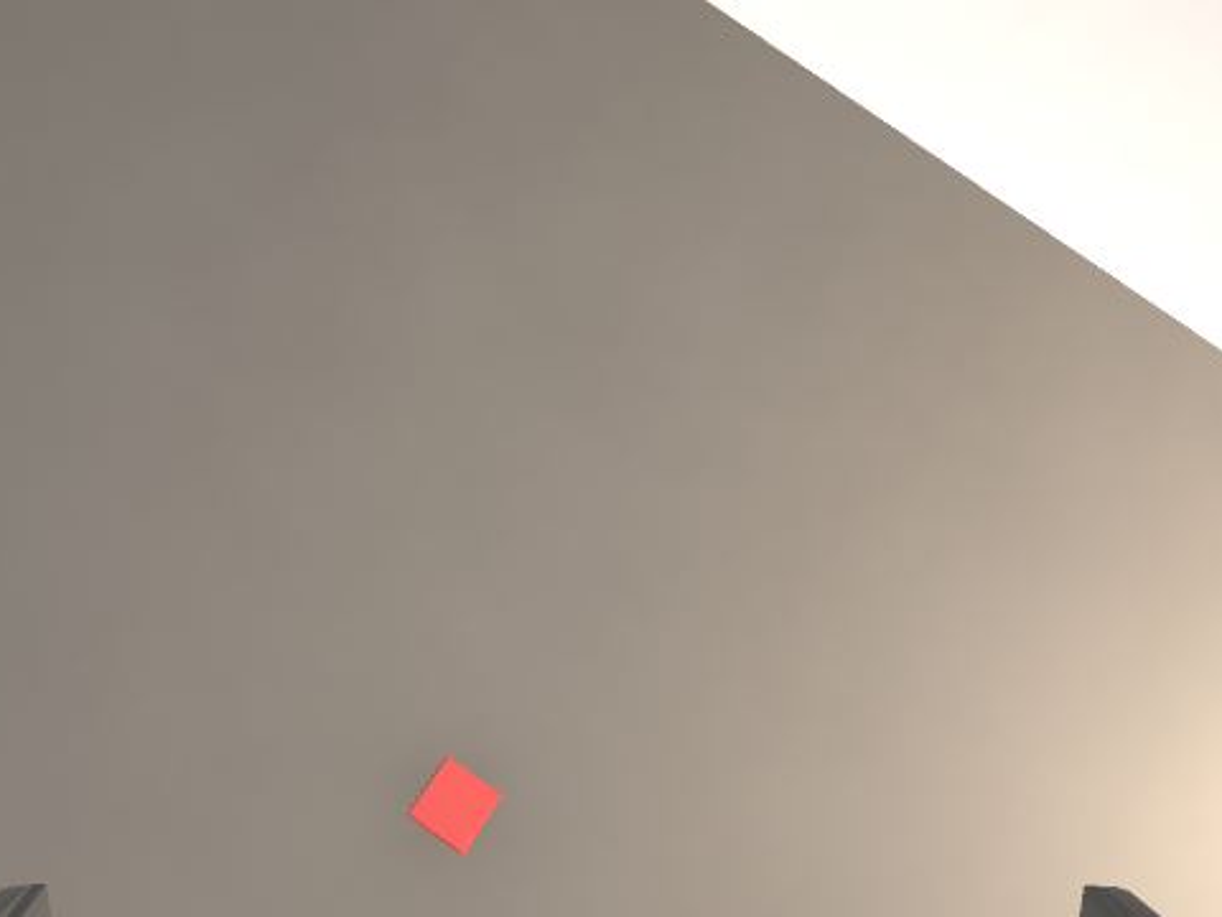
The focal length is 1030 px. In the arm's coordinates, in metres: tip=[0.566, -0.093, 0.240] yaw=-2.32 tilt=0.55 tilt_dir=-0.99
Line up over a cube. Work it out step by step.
Cube: at (451, 803)
Where the gripper would land: (460, 801)
Error right in the picture ≈ -0.002 m
Error up in the picture ≈ -0.001 m
Picture right, in the arm's axes = (cos(yaw), sin(yaw)) = (cos(-2.32), sin(-2.32)) = (-0.681, -0.732)
Picture up, in the arm's axes = (-sin(yaw), cos(yaw)) = (0.732, -0.681)
Move = error right × picture right + error up × picture up = -0.002 × (-0.681, -0.732) + (-0.001) × (0.732, -0.681) = (0.001, 0.002) m
Goal = tip + move = (0.566, -0.093) + (0.001, 0.002) = (0.567, -0.091) m
Distance to move = √(0.001² + 0.002²) = 0.002 m
Already lined up (within 0.02 m)? 0.002 < 0.02, so yes
